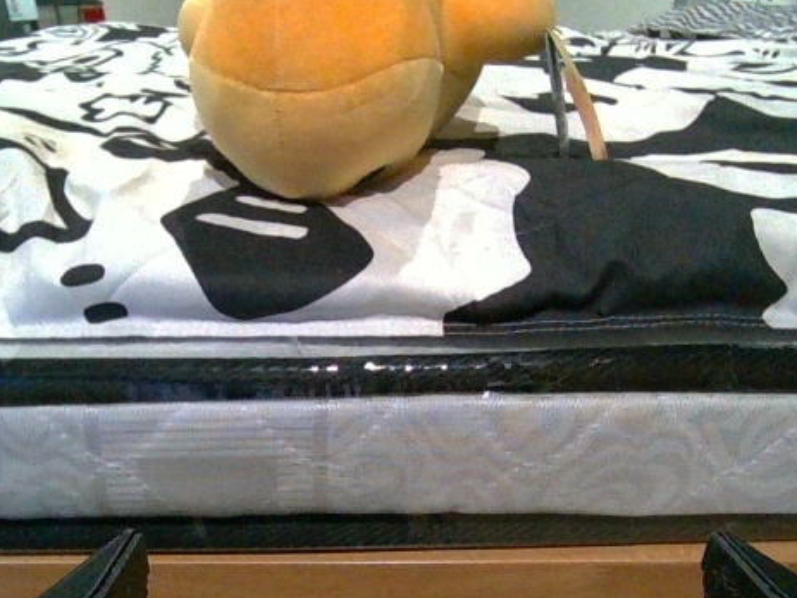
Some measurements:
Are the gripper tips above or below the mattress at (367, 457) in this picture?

below

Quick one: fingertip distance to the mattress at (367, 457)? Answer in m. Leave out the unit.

0.156

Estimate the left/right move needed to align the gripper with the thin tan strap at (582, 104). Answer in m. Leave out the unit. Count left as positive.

-0.097

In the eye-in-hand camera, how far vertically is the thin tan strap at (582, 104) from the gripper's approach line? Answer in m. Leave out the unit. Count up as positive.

0.029

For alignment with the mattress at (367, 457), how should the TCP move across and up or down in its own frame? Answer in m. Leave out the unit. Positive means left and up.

(0.008, -0.076)

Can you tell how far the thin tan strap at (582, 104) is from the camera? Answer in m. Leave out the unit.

0.333

